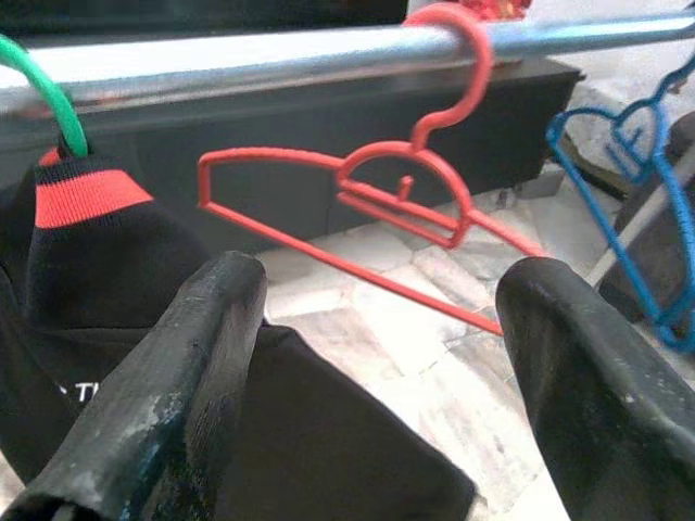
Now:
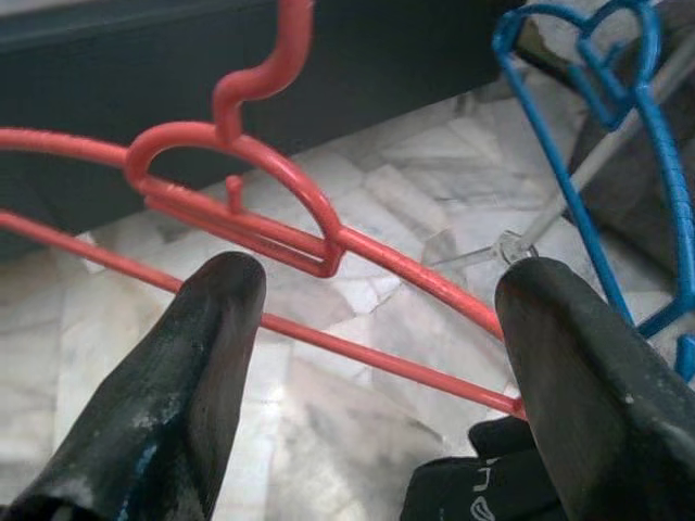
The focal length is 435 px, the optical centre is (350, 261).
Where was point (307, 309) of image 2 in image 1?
[358, 366]
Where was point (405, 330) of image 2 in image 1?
[450, 393]
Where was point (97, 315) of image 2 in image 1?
hidden
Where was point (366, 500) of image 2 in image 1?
out of view
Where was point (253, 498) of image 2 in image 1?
out of view
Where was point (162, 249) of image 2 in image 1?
hidden
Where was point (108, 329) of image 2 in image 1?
hidden
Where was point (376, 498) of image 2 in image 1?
out of view
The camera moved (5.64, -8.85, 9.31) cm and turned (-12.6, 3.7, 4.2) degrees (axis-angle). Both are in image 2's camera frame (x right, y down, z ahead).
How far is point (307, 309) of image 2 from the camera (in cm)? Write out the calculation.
In image 1: (358, 366)
Lens distortion: small
Corrected for the turn = (358, 366) rotated by (12.6, -3.7, -4.2) degrees = (334, 269)
Parallax in y = 269 - 309 = -40 px
Pixels from centre = 269 - 261 = 8 px
Depth = (focal length · move down - pixels from centre · move ahead) / parallax = (435 · (-8.85) - 8 · 9.31) / (-40) = (-3849.75 - 74.48) / (-40) = -3924.23 / (-40) = 98.1 cm
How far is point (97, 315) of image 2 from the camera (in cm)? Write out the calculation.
In image 1: hidden, so can't triangulate
Depth by eye ≈ 91.4 cm
